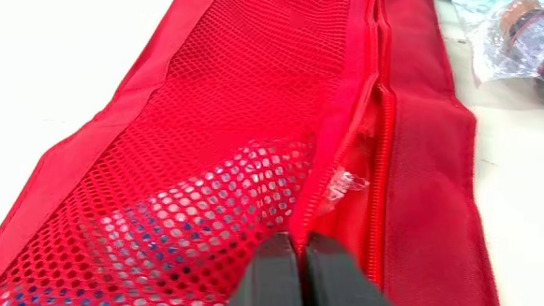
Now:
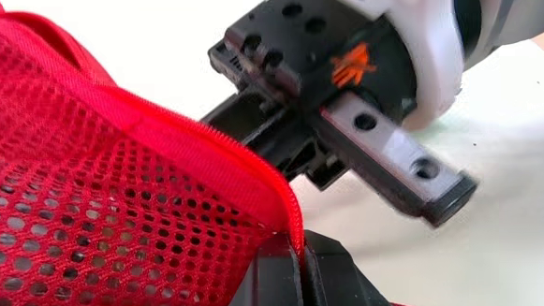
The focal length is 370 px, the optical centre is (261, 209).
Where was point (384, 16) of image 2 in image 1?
out of view
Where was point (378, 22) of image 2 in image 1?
out of view
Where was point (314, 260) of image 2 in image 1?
on the gripper
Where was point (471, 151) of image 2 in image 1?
out of view
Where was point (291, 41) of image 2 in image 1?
out of view
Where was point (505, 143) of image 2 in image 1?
out of view
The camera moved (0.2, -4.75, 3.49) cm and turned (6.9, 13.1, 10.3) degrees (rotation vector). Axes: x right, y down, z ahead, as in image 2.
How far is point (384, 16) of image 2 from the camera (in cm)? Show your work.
Match in image 1: out of view, so can't triangulate
Depth ~ 9.5 cm
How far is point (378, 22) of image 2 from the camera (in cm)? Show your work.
Match in image 1: out of view, so can't triangulate
Depth ~ 9.5 cm
